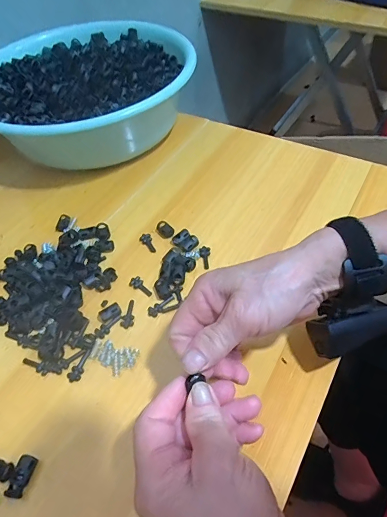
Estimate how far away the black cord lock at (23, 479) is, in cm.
27.6
